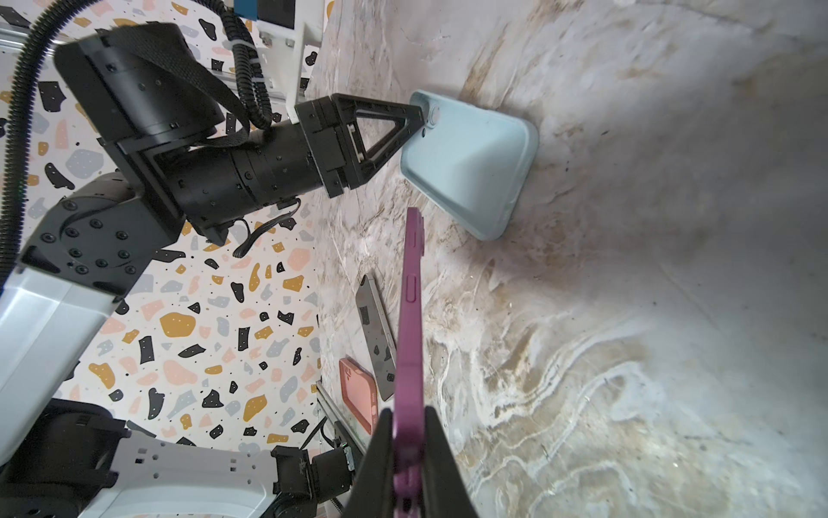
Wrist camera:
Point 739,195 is 0.0 cm above the table.
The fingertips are 10.8 cm off the table.
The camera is 15.1 cm above the table.
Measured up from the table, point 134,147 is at 21.3 cm.
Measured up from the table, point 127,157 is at 21.7 cm.
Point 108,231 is 22.9 cm above the table.
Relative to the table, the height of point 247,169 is 14.8 cm.
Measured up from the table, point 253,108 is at 14.2 cm.
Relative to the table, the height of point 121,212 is 22.1 cm.
